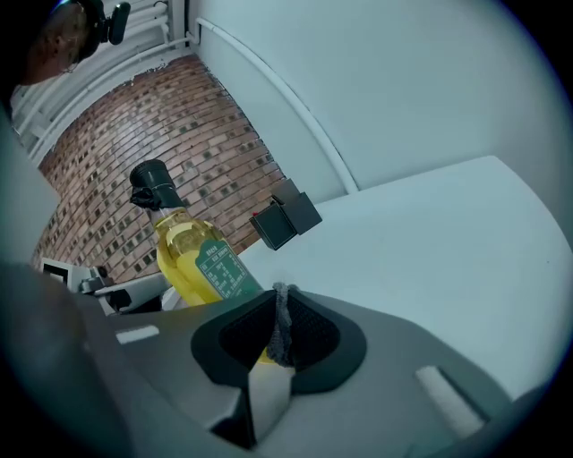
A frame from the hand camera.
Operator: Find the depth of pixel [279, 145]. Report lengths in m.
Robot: about 0.648 meters
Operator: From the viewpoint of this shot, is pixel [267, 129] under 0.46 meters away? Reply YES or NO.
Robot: NO
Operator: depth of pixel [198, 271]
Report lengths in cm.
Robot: about 7.8 centimeters
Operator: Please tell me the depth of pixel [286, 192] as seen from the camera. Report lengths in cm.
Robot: about 41.6 centimeters
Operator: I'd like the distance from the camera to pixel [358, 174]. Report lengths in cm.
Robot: about 42.5 centimeters
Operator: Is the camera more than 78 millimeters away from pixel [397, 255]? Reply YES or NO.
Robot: YES
